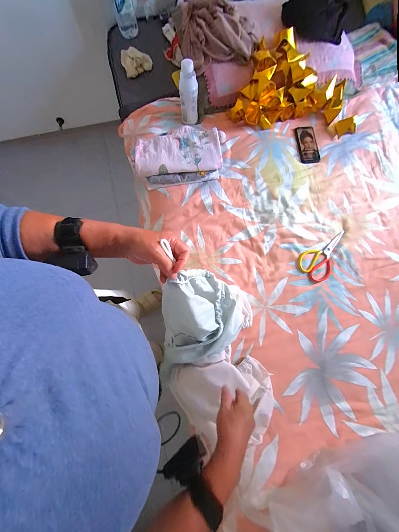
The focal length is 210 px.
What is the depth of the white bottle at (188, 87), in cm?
74.9
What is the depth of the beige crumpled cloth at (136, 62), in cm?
87.0
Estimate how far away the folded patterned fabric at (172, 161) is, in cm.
72.8
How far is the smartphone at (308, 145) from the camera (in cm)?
80.8
